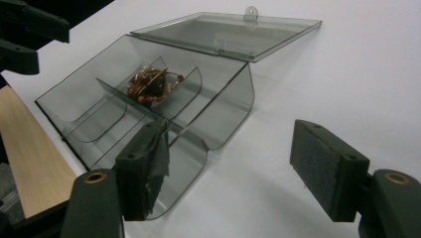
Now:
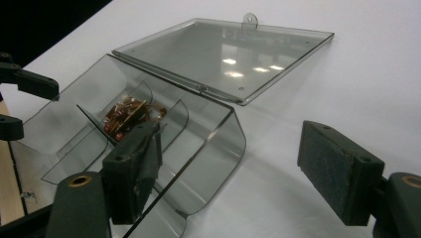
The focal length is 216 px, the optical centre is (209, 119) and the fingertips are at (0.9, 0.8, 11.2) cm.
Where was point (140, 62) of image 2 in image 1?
[160, 38]
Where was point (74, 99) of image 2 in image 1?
[95, 72]
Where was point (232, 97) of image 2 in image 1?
[246, 55]
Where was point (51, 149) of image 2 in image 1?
[69, 117]
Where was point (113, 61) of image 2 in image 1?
[131, 42]
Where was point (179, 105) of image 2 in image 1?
[194, 73]
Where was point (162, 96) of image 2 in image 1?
[177, 69]
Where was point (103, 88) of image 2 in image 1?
[120, 65]
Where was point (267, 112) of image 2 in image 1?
[268, 79]
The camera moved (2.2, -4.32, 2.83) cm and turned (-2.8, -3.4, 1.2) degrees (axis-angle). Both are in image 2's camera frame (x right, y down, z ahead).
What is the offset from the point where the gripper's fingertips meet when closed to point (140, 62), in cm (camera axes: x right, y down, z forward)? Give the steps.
Match in image 1: (160, 38)
Lens distortion: small
Without the rotation = (160, 38) rotated by (2.8, 3.4, -1.2) degrees = (171, 28)
Disparity in y = 28 − 62 = -34 px
Pixels from centre = 28 − 119 = -91 px
Depth = (focal length × move down − pixels from centre × move ahead) ÷ disparity = (216 × (-4.32) − (-91) × 2.83) ÷ (-34) = (-933.12 − (-257.53)) ÷ (-34) = -675.59 ÷ (-34) = 19.9 cm
Right of the camera = (x − centre x) × depth ÷ focal length = (140 − 209) × 19.9 ÷ 216 = -6.4 cm
Down from the camera = (y − centre y) × depth ÷ focal length = (62 − 119) × 19.9 ÷ 216 = -5.3 cm
Offset = (right, down, depth) − fingertips = (-6.4, -5.3, 19.9) − (0.9, 0.8, 11.2) = (-7.3, -6.1, 8.7) cm
Would closing now pinch that exact spot? no
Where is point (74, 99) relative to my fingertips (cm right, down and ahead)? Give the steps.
Match in image 1: (95, 72)
Lens distortion: small
Without the rotation = (95, 72) rotated by (2.8, 3.4, -1.2) degrees = (109, 65)
Disparity in x = 109 − 74 = 35 px
Pixels from centre = 109 − 209 = -100 px
Depth = (focal length × move right − pixels from centre × move ahead) ÷ disparity = (216 × 2.2 − (-100) × 2.83) ÷ 35 = (475.2 − (-283)) ÷ 35 = 758.2 ÷ 35 = 21.7 cm
Right of the camera = (x − centre x) × depth ÷ focal length = (74 − 209) × 21.7 ÷ 216 = -13.6 cm
Down from the camera = (y − centre y) × depth ÷ focal length = (99 − 119) × 21.7 ÷ 216 = -2.0 cm
Offset = (right, down, depth) − fingertips = (-13.6, -2.0, 21.7) − (0.9, 0.8, 11.2) = (-14.5, -2.8, 10.5) cm
Would closing now pinch that exact spot? no
